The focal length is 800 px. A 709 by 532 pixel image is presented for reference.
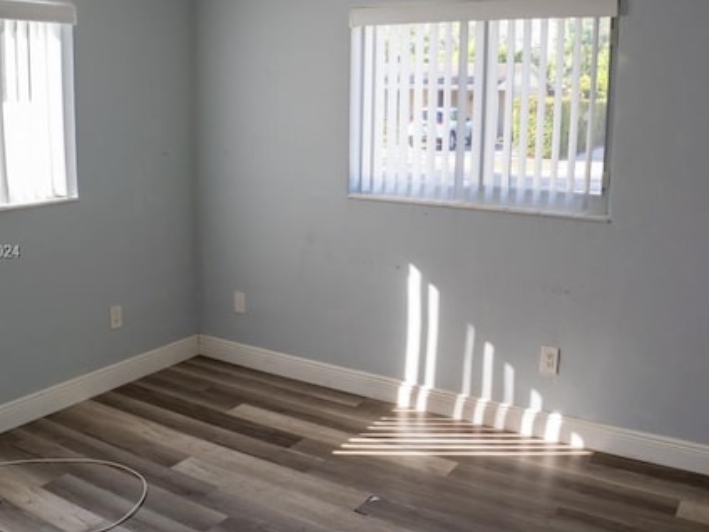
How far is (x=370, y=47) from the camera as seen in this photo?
12.7 feet

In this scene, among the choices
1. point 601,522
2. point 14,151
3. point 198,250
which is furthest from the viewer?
point 198,250

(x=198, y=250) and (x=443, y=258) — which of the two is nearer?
(x=443, y=258)

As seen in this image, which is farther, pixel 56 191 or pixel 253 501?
pixel 56 191

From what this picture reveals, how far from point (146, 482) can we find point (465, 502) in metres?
1.26

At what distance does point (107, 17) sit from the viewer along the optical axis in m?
3.87

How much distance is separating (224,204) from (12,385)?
146 cm

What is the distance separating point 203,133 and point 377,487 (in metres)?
2.26

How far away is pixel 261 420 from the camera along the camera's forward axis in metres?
3.83

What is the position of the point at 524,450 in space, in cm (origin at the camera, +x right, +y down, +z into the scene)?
(74, 81, 355)

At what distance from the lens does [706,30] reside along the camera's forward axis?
3.09 m

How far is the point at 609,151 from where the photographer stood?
3.33 m

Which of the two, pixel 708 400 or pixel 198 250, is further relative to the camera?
pixel 198 250

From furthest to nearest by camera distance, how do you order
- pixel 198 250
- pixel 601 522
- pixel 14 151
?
1. pixel 198 250
2. pixel 14 151
3. pixel 601 522

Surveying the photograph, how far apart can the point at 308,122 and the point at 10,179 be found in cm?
145

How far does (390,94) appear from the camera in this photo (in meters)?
3.82

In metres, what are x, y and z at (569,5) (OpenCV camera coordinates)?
(0.88, -1.06, 3.29)

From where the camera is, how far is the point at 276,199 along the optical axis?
4267 millimetres

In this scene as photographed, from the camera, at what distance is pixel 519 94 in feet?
11.3

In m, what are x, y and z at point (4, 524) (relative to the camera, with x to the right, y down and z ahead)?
(-1.26, 0.93, 2.88)

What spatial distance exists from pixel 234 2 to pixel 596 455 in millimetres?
2856

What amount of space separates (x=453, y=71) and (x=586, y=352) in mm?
1371

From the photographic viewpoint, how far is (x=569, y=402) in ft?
11.8
